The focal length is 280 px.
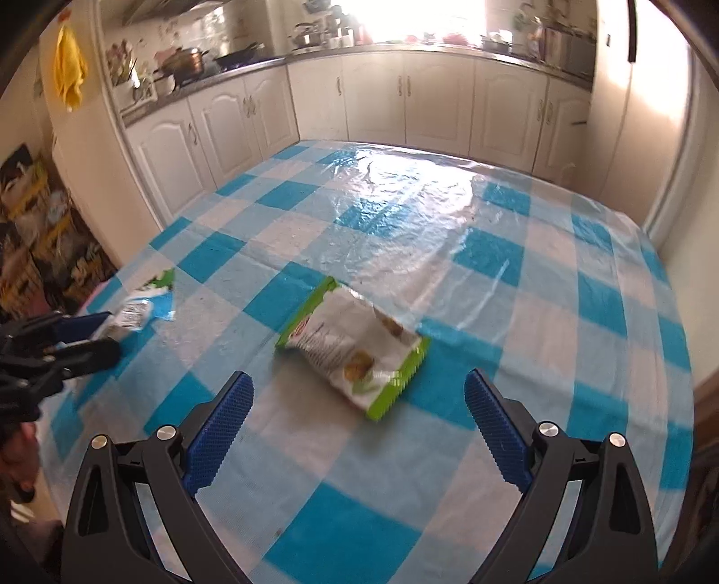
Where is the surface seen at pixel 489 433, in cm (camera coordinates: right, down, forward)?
(4.6, 4.8, 8.3)

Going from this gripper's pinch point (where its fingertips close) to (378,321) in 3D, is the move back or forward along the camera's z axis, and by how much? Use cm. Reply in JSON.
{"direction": "forward", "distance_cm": 2.4}

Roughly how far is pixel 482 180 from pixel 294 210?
221 millimetres

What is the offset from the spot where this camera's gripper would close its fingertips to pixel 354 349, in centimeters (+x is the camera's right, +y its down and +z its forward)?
(-0.5, -1.0, 1.5)

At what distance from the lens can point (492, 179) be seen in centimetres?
29.2

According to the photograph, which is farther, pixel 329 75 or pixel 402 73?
pixel 329 75

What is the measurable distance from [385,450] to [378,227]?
0.585 ft

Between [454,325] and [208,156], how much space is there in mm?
1588

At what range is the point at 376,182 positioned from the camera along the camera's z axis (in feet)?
0.966

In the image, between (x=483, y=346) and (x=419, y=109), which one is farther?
(x=419, y=109)

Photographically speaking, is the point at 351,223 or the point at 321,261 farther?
the point at 351,223

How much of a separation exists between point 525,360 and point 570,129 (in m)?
1.612

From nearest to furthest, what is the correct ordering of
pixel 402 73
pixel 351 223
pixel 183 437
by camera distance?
pixel 183 437 < pixel 351 223 < pixel 402 73

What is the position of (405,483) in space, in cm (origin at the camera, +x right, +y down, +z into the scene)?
(2.1, 8.9, 11.0)

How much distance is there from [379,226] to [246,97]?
5.458ft

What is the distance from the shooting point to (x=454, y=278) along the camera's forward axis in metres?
0.193

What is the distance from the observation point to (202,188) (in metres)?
1.266

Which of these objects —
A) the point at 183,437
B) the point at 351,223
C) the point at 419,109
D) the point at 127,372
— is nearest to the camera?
the point at 183,437

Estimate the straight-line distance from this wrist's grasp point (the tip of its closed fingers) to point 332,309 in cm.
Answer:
4.5

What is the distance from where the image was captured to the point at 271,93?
4.526 feet

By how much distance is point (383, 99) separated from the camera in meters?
1.360

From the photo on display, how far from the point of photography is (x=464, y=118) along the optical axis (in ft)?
4.110

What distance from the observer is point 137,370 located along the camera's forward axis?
0.153 m

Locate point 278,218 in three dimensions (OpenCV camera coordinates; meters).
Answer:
(-0.082, -0.079, 0.259)

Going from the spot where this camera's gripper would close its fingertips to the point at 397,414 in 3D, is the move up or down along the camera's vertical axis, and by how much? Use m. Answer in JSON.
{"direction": "down", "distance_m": 0.024}

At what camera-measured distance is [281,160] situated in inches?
14.53
